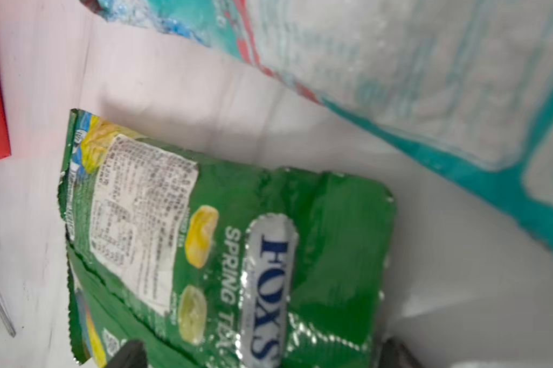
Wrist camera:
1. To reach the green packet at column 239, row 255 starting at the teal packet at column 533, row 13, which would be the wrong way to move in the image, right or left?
right
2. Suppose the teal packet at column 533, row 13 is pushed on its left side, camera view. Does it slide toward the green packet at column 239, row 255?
no
